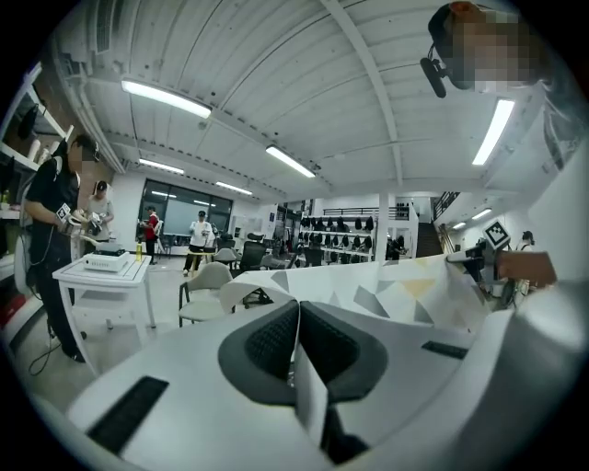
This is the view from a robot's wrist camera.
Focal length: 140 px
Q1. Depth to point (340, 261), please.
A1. ~3.10 metres

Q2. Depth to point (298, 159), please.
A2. ~2.89 metres

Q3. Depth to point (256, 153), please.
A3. ~2.71 metres

